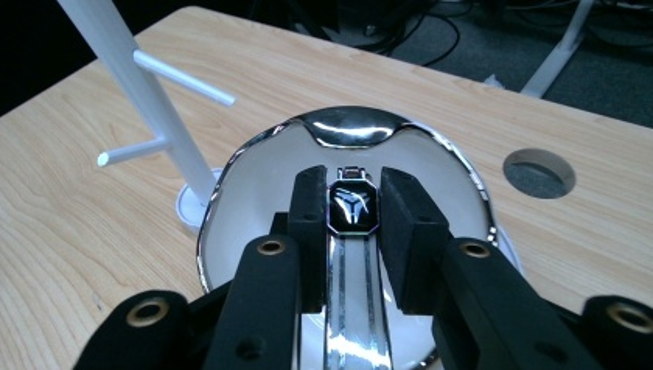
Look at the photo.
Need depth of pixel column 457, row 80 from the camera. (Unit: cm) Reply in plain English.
I'd say 33.6 cm.
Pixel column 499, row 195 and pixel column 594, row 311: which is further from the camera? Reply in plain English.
Farther: pixel column 499, row 195
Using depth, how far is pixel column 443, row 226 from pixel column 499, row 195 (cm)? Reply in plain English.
approx 20.5 cm
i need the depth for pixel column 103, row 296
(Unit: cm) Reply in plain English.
Roughly 24.5 cm from the viewpoint.
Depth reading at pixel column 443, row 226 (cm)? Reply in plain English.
Around 7.4 cm.
